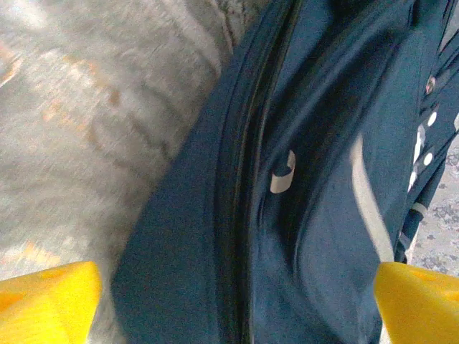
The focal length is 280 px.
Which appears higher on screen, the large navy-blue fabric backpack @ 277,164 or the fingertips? the large navy-blue fabric backpack @ 277,164
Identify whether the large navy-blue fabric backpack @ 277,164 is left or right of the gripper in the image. right
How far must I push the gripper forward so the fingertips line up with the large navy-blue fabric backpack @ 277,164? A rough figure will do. about 4 centimetres
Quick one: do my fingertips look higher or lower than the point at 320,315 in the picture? higher
